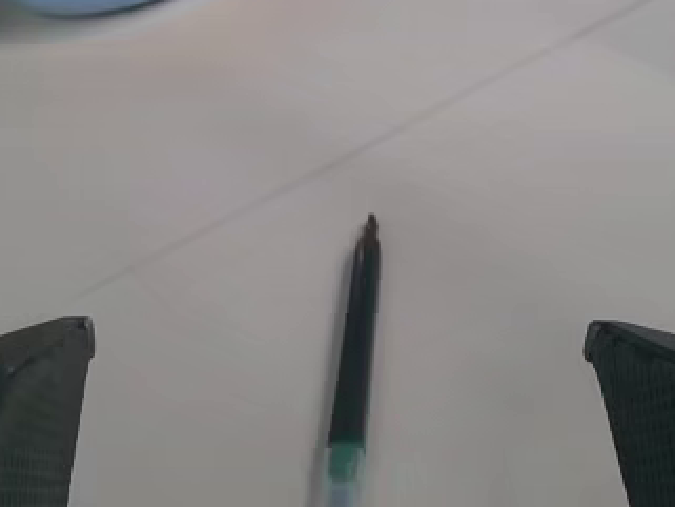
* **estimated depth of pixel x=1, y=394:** 2.8 in
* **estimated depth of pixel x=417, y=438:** 8.7 in
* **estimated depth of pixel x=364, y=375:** 9.3 in
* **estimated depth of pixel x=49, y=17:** 20.1 in
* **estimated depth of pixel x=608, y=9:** 15.3 in
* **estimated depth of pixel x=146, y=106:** 15.7 in
